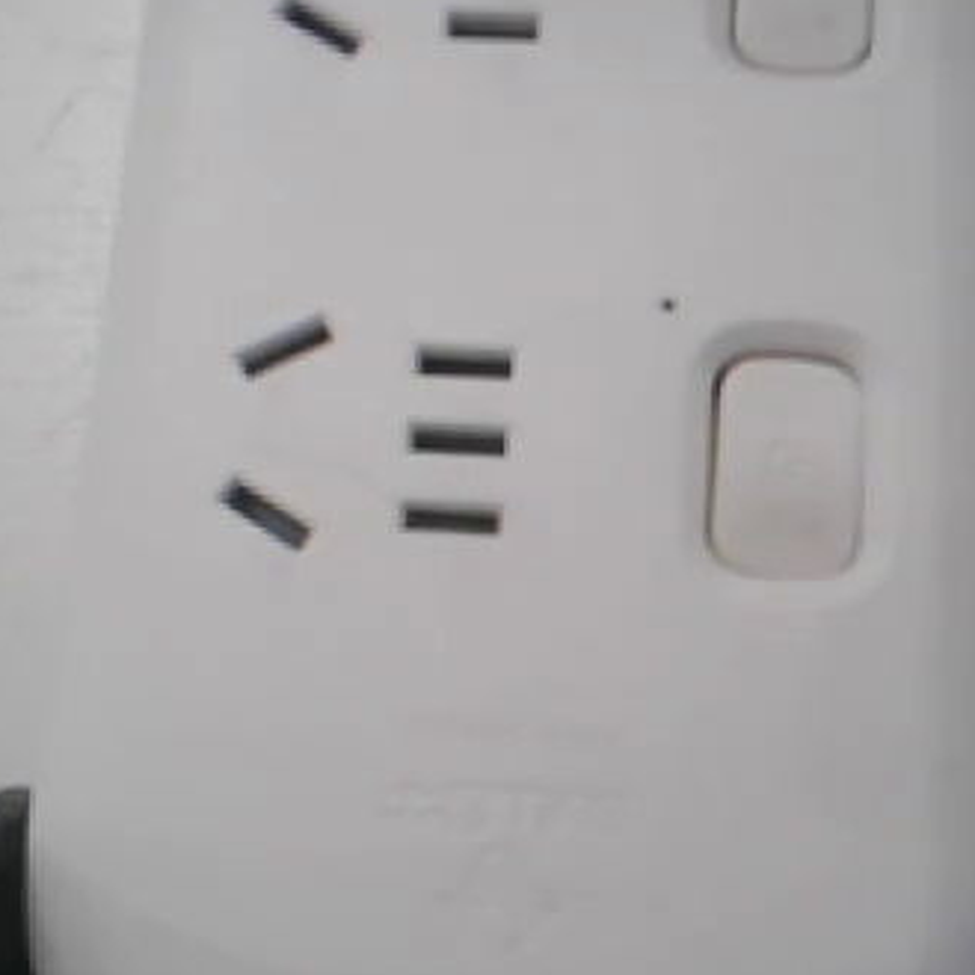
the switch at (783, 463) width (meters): 0.011
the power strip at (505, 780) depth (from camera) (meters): 0.103
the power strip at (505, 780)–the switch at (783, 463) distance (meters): 0.032
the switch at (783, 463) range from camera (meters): 0.110
